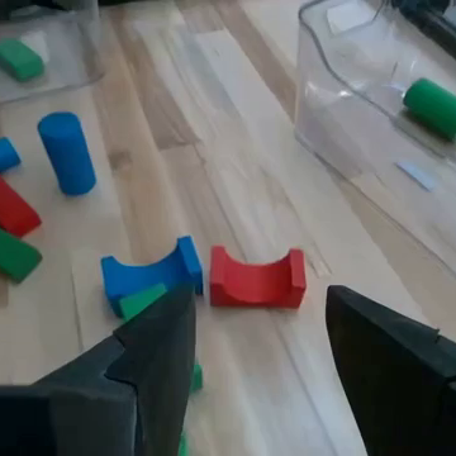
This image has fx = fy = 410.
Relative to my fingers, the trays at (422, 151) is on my right.
